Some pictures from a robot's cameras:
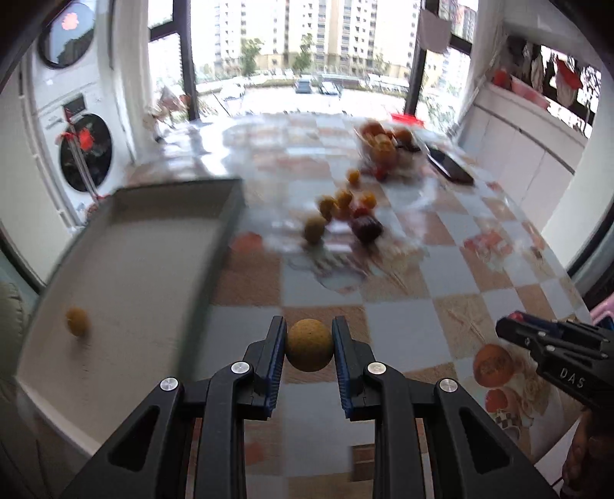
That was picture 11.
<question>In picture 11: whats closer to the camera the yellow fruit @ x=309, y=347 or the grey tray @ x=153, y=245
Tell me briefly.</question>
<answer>Going with the yellow fruit.</answer>
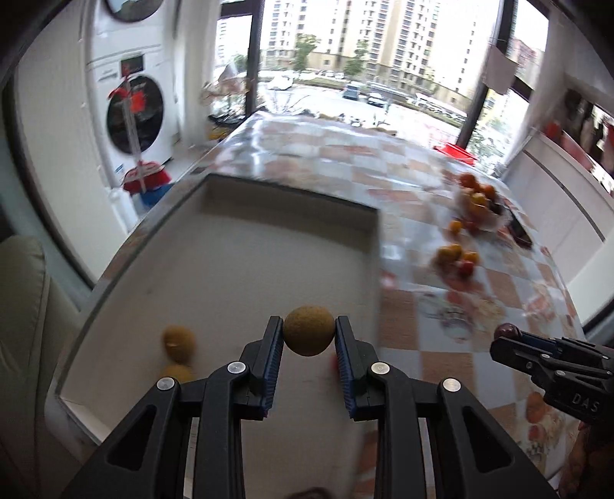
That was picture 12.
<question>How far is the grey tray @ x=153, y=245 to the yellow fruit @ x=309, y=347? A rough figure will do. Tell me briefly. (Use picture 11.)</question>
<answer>Estimated: 8 inches.</answer>
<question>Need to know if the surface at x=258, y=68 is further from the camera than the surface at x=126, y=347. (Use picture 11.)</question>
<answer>yes</answer>
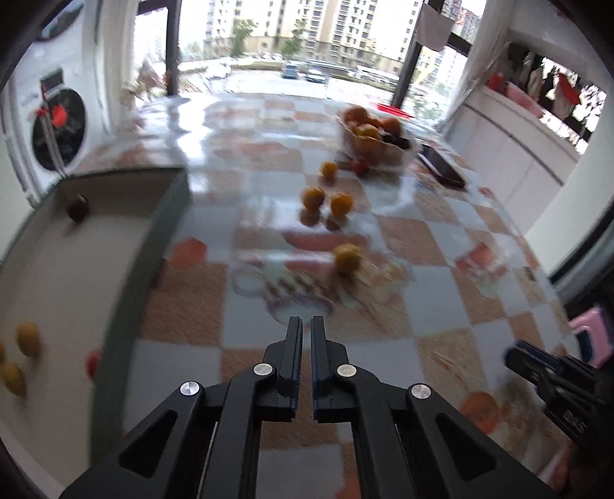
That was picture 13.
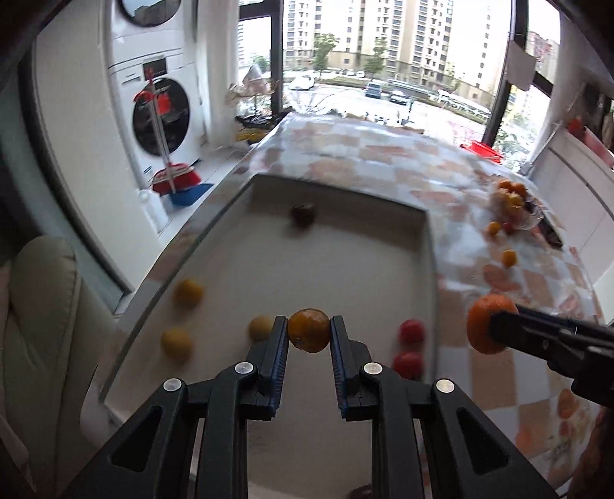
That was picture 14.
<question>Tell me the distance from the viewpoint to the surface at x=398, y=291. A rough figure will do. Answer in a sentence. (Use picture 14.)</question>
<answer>It's roughly 8 inches from the lens.</answer>
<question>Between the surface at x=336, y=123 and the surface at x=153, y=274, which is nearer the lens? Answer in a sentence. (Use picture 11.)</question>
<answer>The surface at x=153, y=274 is closer to the camera.</answer>
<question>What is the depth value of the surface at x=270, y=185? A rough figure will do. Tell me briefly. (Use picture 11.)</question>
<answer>Roughly 12 inches from the viewpoint.</answer>
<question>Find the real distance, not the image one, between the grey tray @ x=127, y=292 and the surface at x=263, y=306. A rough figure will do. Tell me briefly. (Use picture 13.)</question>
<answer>About 3 inches apart.</answer>
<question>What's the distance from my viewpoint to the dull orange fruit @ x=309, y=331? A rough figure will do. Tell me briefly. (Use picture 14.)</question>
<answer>Somewhere near 4 inches.</answer>
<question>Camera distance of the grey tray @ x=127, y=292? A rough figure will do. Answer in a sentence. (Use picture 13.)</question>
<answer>It's roughly 4 inches from the lens.</answer>
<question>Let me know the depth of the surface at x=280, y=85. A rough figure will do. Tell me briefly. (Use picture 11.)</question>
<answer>106 inches or so.</answer>
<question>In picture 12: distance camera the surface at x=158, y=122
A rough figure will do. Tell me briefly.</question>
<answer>43 inches or so.</answer>
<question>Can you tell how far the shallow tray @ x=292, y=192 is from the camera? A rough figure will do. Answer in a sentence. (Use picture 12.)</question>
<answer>It's about 10 inches away.</answer>
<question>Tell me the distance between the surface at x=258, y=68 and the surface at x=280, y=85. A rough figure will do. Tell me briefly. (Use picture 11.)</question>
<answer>roughly 17 inches</answer>
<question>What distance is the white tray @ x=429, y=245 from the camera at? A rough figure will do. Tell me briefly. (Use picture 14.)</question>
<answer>Depth: 8 inches.</answer>
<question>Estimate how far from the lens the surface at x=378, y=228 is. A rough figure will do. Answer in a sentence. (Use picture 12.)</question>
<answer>I'd estimate 9 inches.</answer>
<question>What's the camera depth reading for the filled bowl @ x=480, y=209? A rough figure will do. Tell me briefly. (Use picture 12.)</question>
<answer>Close to 12 inches.</answer>
